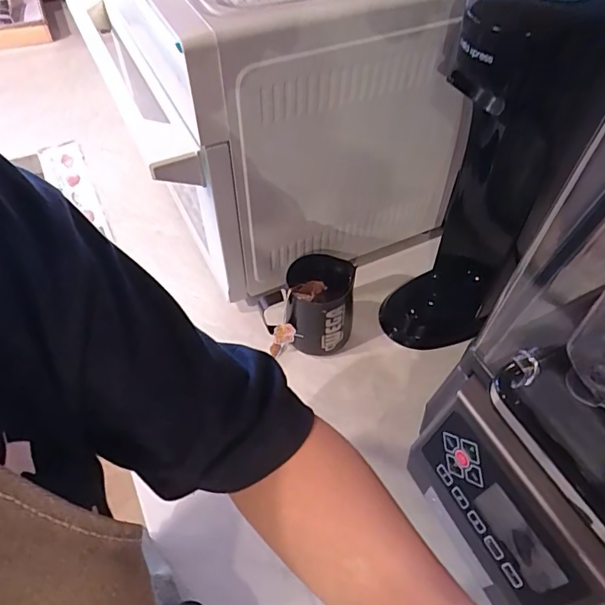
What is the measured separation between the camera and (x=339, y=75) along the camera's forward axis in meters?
0.444

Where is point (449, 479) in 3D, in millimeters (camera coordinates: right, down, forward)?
(130, 156, 417)

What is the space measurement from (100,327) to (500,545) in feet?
1.153

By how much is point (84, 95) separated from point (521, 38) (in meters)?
0.875

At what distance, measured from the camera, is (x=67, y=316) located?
21.1 centimetres

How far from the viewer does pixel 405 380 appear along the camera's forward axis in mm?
611

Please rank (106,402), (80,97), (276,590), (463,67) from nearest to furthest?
1. (106,402)
2. (463,67)
3. (276,590)
4. (80,97)

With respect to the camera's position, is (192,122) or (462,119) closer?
(192,122)

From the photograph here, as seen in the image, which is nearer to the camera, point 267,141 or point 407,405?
point 267,141

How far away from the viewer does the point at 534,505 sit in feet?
1.140

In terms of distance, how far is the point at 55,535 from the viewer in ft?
0.629

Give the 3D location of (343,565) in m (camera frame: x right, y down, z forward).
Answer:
(0.023, 0.148, 0.268)

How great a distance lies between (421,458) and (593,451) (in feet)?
0.476

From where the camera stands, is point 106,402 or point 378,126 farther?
point 378,126

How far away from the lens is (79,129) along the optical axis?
0.945 meters

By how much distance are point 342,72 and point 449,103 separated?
0.184 m

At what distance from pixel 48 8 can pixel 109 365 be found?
130.7cm

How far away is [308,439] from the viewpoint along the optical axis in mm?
306

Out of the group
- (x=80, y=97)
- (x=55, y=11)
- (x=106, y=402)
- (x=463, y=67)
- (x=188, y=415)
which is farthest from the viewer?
(x=55, y=11)

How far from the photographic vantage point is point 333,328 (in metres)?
0.575

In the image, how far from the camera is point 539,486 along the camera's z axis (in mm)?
343

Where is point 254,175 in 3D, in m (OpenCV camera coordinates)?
(-0.051, -0.133, 0.500)

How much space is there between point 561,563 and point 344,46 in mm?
472
